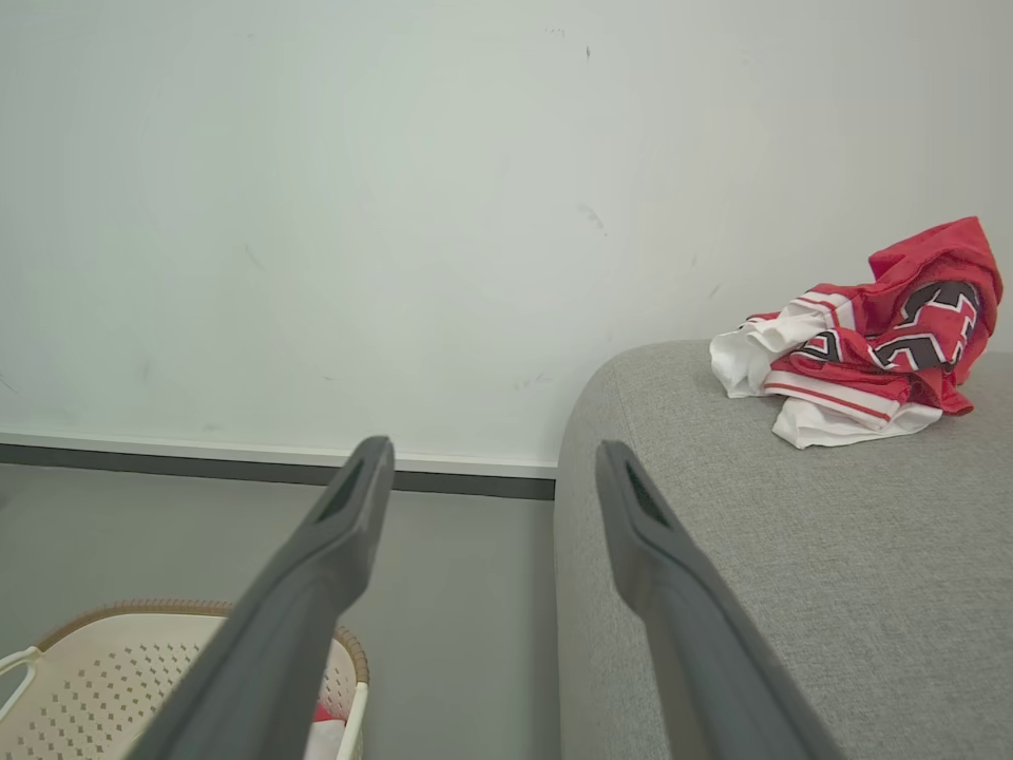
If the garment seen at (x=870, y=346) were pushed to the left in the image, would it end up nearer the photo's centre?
yes
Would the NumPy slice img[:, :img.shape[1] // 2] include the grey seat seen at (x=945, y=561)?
no
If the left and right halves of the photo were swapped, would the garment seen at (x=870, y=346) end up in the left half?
yes
